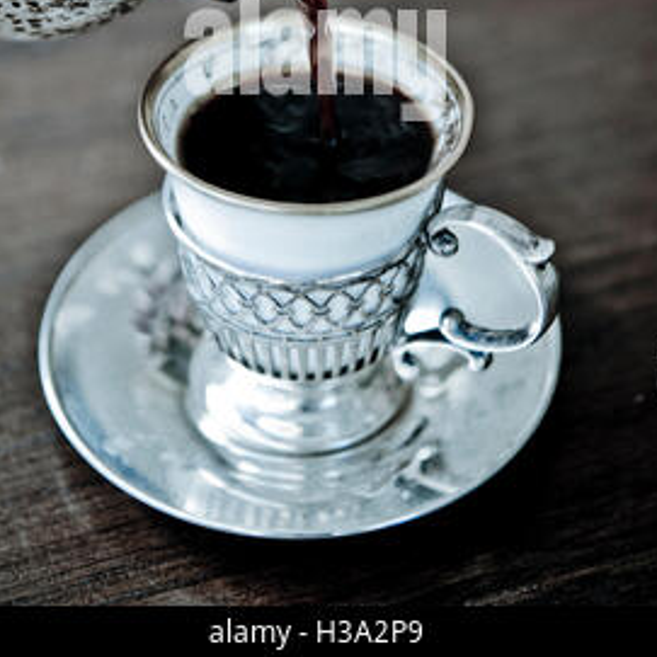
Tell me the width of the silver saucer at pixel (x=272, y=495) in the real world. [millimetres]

102

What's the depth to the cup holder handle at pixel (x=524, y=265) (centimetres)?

38.1

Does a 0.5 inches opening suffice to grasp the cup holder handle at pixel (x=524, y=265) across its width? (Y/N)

N

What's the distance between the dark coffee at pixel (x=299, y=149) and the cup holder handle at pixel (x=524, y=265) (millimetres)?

61

